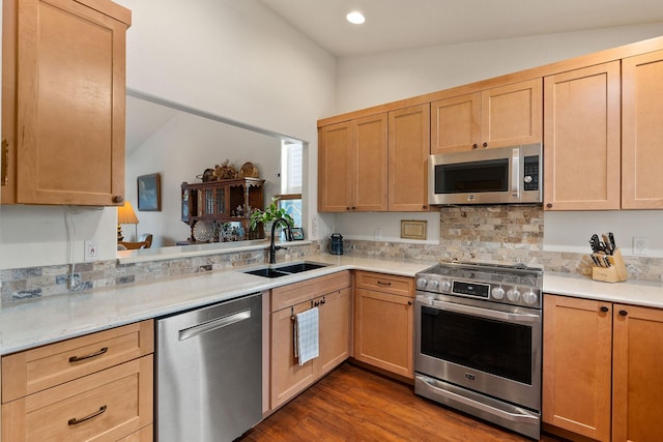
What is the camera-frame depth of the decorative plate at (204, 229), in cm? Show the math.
Edge pixels: (192, 230), (214, 230)
Actual span across the line of sight ≈ 23.8 cm
Apparent span = 214 − 192 = 22 px
Focal length ≈ 310 px
Depth = focal length × actual span ÷ apparent span = 310 × 23.8 ÷ 22 = 335.4 cm
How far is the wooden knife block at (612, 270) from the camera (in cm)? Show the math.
Edge pixels: (591, 268), (626, 268)
Actual span across the line of sight ≈ 23.3 cm
Apparent span = 626 − 591 = 35 px
Depth = focal length × actual span ÷ apparent span = 310 × 23.3 ÷ 35 = 206.4 cm
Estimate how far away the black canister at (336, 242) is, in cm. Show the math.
Edge pixels: (336, 233), (336, 255)
Actual span across the line of sight ≈ 24.4 cm
Apparent span = 255 − 233 = 22 px
Depth = focal length × actual span ÷ apparent span = 310 × 24.4 ÷ 22 = 343.8 cm
